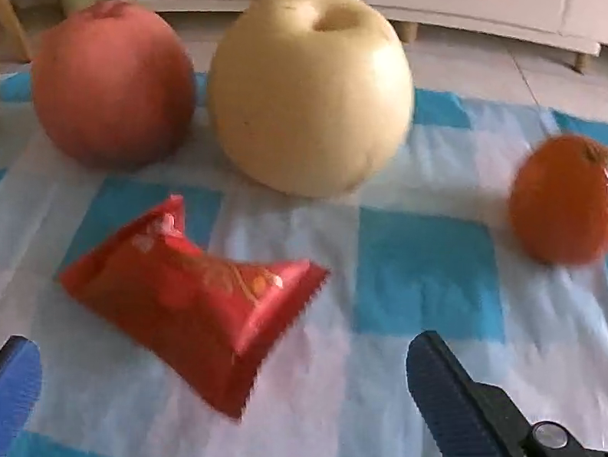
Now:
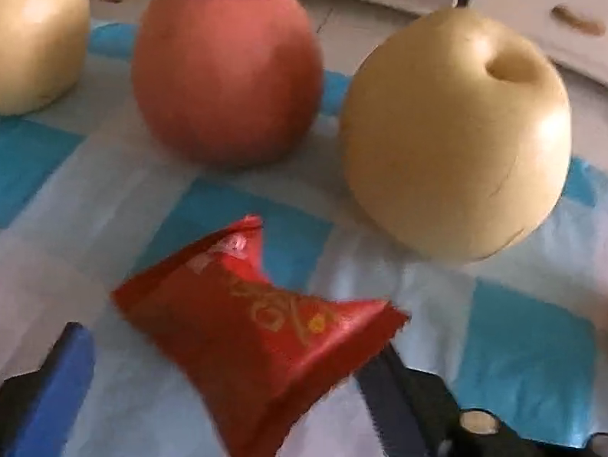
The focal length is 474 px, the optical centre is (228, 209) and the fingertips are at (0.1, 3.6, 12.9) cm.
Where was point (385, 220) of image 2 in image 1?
[262, 177]
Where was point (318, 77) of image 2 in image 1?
[189, 75]
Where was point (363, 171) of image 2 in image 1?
[231, 140]
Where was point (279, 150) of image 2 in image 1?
[168, 143]
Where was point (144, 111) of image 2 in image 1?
[50, 135]
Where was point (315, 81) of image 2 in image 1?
[186, 79]
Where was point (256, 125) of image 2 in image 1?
[140, 125]
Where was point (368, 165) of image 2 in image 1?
[234, 134]
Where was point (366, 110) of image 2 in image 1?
[222, 88]
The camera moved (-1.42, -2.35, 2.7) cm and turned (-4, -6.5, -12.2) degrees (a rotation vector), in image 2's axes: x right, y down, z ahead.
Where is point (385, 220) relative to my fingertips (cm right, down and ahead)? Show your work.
Match in image 1: (262, 177)
Lens distortion: small
Without the rotation = (262, 177) rotated by (4, 6.5, 12.2) degrees = (326, 157)
Parallax in y = 157 - 220 = -63 px
Pixels from centre = 157 - 209 = -52 px
Depth = (focal length * move down - pixels from centre * move ahead) / parallax = (474 * (-2.35) - (-52) * 2.7) / (-63) = (-1113.9 - (-140.4)) / (-63) = -973.5 / (-63) = 15.5 cm
Right of the camera ~ 5.3 cm
Down from the camera ~ 0.4 cm
From the fingertips = (right, down, depth) - fingertips = (5.3, 0.4, 15.5) - (0.1, 3.6, 12.9) = (5.2, -3.2, 2.6) cm
Would closing now pinch that exact spot? no
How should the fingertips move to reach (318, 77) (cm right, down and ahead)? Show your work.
Match in image 1: (189, 75)
Lens distortion: too large to triangulate
Depth by eye ~ 16.7 cm
Right of the camera ~ 3.3 cm
Down from the camera ~ -4.8 cm
From the fingertips = (right, down, depth) - fingertips = (3.3, -4.8, 16.7) - (0.1, 3.6, 12.9) = (3.2, -8.4, 3.8) cm
Would closing now pinch that exact spot? no
